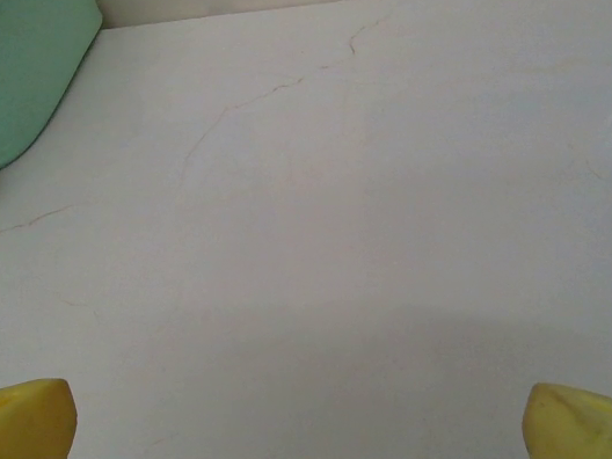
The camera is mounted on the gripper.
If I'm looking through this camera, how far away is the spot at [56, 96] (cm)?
The camera is separated from the spot at [56, 96] by 31.2cm.
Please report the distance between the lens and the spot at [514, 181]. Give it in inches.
The camera is separated from the spot at [514, 181] by 8.9in.
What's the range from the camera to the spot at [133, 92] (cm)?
In this image, the depth of the spot at [133, 92] is roughly 31.9cm.
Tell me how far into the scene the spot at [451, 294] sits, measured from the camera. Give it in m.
The depth of the spot at [451, 294] is 0.188m.
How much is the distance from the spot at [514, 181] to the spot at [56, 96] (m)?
The Euclidean distance from the spot at [514, 181] to the spot at [56, 96] measures 0.298m.
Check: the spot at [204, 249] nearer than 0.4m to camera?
yes
